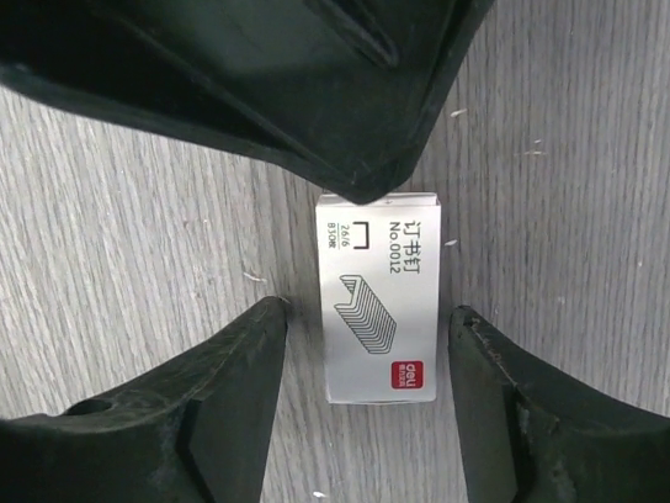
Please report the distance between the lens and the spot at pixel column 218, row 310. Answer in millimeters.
157 millimeters
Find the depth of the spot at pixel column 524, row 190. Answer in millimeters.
139 millimeters
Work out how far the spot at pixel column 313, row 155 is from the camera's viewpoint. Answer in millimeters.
86 millimeters
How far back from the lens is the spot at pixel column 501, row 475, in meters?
0.080 meters
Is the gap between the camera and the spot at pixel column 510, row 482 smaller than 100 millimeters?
yes
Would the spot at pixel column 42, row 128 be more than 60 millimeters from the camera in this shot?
yes
